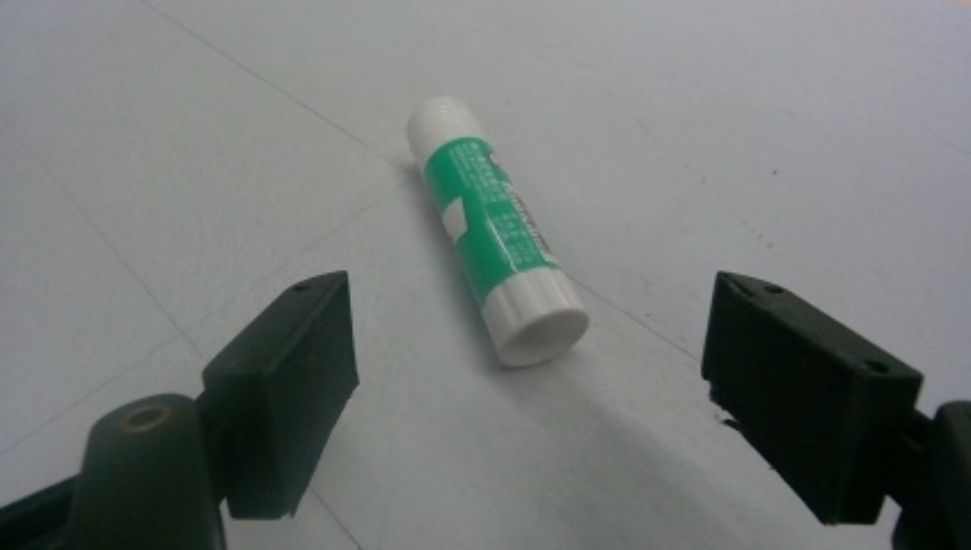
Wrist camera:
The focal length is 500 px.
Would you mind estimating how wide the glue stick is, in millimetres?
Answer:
Roughly 22 mm.
